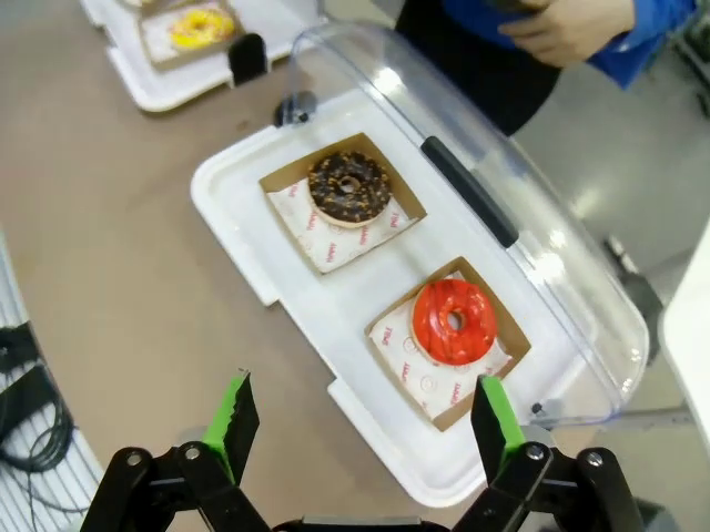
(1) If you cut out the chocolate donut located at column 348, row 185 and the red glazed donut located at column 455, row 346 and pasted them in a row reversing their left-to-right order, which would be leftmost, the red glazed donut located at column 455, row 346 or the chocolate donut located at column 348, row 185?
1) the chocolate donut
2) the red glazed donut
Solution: 2) the red glazed donut
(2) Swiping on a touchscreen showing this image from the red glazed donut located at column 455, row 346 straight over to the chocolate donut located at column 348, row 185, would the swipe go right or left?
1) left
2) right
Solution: 1) left
